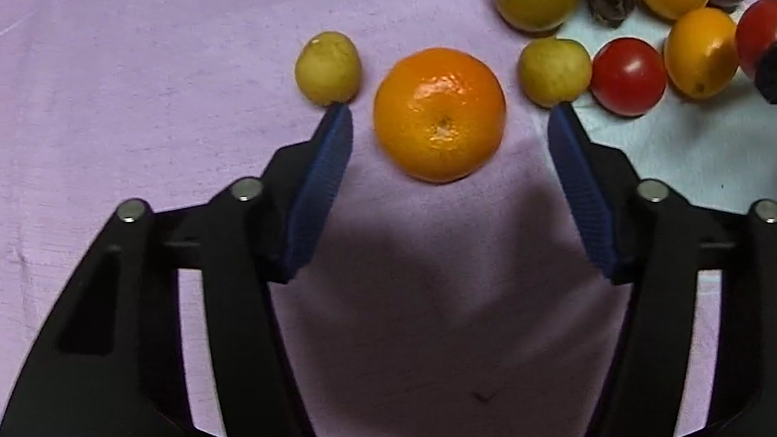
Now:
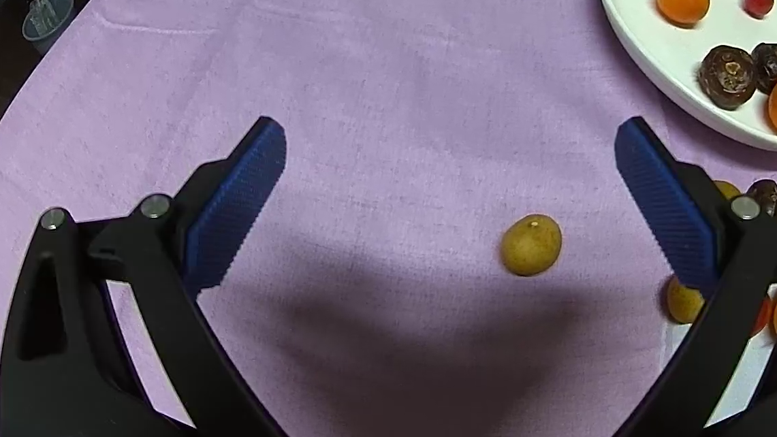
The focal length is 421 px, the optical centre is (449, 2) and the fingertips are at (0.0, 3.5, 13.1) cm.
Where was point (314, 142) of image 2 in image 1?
[120, 56]
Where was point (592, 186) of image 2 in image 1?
out of view
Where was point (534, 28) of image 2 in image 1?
out of view
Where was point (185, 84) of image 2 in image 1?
[20, 65]
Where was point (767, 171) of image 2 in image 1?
out of view
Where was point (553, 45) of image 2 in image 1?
out of view
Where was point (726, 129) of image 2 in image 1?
out of view
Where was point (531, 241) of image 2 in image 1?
[315, 58]
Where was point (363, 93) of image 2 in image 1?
out of view
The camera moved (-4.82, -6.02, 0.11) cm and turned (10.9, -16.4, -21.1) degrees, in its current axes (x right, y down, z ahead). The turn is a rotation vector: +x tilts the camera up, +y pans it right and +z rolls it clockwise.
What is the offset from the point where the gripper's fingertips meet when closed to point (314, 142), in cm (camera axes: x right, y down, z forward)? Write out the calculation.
In image 1: (120, 56)
Lens distortion: too large to triangulate
Depth ≈ 19.1 cm
Right of the camera ≈ -6.6 cm
Down from the camera ≈ 6.9 cm
From the fingertips = (right, down, depth) - fingertips = (-6.6, 6.9, 19.1) - (0.0, 3.5, 13.1) = (-6.6, 3.4, 6.0) cm
Would the fingertips close on that exact spot? no
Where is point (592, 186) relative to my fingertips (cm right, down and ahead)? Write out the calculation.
In image 1: out of view, so can't triangulate
Depth ≈ 18.7 cm
Right of the camera ≈ 7.2 cm
Down from the camera ≈ 9.3 cm
From the fingertips = (right, down, depth) - fingertips = (7.2, 9.3, 18.7) - (0.0, 3.5, 13.1) = (7.2, 5.8, 5.6) cm
Would the fingertips close on that exact spot? no
